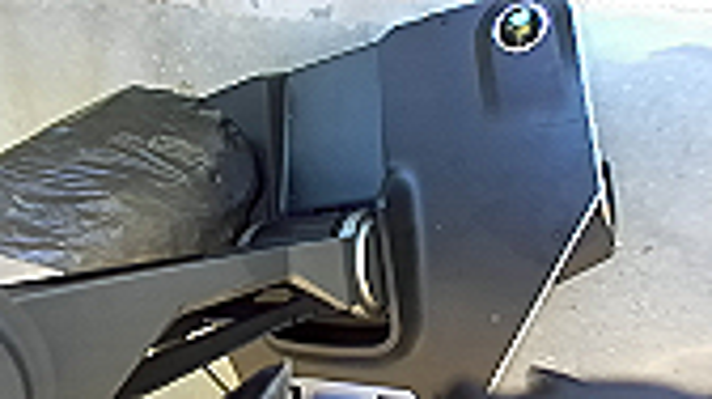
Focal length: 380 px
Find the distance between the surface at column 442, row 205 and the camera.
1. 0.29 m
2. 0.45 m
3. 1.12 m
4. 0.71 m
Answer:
2. 0.45 m
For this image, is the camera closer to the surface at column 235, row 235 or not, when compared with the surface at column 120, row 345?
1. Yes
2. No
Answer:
2. No
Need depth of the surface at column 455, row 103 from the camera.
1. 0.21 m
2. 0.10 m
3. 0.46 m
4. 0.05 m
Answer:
3. 0.46 m
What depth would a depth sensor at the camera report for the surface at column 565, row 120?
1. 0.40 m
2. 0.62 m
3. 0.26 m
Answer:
1. 0.40 m
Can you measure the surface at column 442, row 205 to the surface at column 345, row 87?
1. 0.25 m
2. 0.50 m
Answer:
1. 0.25 m
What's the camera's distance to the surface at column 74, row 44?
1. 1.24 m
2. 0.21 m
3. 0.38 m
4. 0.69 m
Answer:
1. 1.24 m
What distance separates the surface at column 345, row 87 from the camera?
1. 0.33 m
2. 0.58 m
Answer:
2. 0.58 m
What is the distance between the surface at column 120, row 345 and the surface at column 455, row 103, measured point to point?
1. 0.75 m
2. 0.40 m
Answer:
2. 0.40 m
